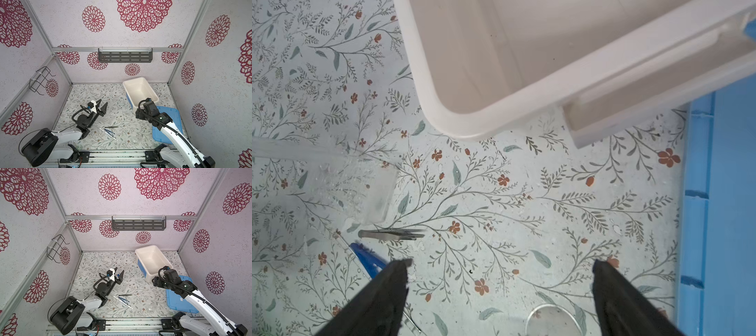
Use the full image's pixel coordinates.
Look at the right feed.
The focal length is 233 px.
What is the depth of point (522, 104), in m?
0.12
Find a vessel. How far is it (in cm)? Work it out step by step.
Pixel: (553, 331)
Edge pixels: (525, 330), (580, 330)
Size in the image = 580 − 525 = 55 px
Physical size ≈ 6.0 cm
Distance from the camera = focal length × physical size ÷ size in the image = 233 × 6.0 ÷ 55 = 25.4 cm
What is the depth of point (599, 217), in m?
0.25
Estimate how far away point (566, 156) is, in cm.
27.3
